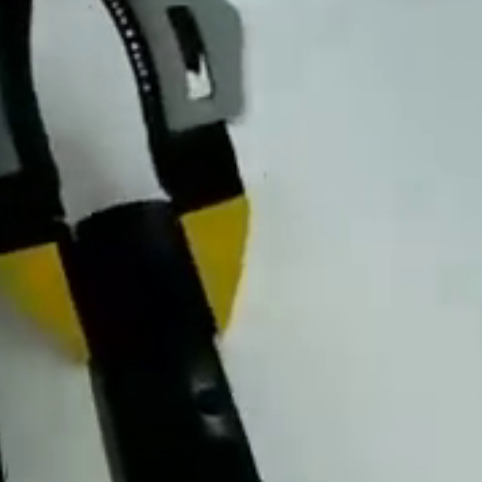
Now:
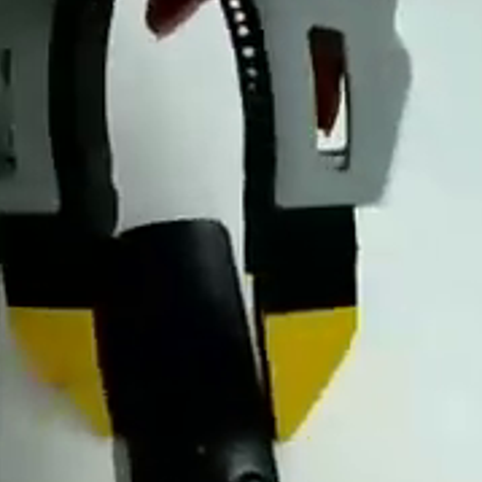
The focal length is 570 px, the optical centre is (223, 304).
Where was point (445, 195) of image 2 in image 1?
[357, 145]
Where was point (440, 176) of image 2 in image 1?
[351, 131]
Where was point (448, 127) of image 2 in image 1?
[355, 91]
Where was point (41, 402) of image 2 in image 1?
[27, 342]
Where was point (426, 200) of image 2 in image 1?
[341, 151]
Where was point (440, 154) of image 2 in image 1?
[350, 114]
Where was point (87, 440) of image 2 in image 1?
[69, 369]
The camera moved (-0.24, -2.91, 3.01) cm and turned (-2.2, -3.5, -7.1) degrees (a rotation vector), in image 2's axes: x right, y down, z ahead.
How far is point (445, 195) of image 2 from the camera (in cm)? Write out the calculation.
In image 1: (357, 145)
Lens distortion: too large to triangulate
Depth ≈ 20.2 cm
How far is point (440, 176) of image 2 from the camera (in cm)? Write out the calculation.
In image 1: (351, 131)
Lens distortion: too large to triangulate
Depth ≈ 20.7 cm
